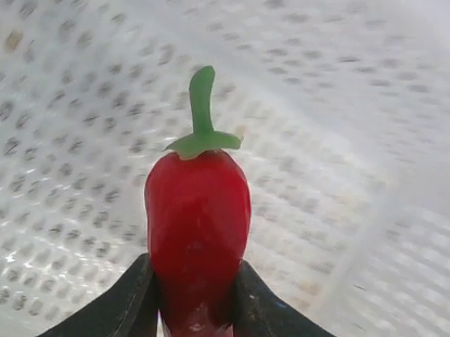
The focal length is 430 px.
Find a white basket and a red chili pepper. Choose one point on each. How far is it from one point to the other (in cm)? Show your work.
White basket: pixel (24, 83), depth ≈ 20.9 cm
Red chili pepper: pixel (197, 191), depth ≈ 11.0 cm
Difference across the image ≈ 10.5 cm
Depth difference = 20.9 − 11.0 = 9.9 cm
Total distance = √(difference across the image² + depth difference²) = √(10.5² + 9.9²) = 14.4 cm
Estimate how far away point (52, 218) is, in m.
0.233
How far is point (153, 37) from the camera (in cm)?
21.9
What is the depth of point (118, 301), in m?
0.101
